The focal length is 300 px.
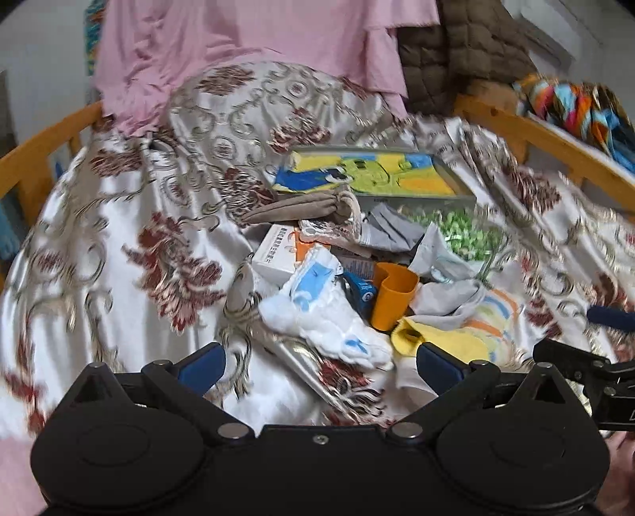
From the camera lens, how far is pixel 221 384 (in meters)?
0.225

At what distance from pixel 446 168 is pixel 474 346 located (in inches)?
19.44

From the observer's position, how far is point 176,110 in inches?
23.73

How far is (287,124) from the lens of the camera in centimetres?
65.9

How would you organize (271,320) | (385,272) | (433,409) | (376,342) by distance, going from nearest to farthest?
(433,409) < (271,320) < (376,342) < (385,272)

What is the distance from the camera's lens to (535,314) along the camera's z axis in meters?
0.324

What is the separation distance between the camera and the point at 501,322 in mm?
274

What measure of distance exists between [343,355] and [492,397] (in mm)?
148

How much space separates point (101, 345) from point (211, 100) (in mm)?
652

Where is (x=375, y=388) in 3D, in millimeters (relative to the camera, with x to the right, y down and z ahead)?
(44, 93, 226)

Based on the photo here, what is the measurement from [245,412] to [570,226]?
1.879 ft

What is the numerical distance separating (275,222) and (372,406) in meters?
0.248

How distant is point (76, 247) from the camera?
24.2 centimetres

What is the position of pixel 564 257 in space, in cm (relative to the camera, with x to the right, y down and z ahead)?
(41.9, -2.8, 38.3)

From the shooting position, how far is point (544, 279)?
374 millimetres

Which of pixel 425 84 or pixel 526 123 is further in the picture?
pixel 425 84

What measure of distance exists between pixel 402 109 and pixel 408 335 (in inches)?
32.54

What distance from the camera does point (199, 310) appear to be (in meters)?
0.284

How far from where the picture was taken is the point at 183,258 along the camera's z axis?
1.069 feet

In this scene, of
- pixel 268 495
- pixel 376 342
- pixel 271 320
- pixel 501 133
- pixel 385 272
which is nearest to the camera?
pixel 268 495

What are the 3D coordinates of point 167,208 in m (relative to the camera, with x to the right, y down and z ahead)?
(-0.213, -0.090, 0.365)

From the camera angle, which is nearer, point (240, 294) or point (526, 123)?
point (240, 294)

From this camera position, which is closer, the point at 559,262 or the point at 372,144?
the point at 559,262
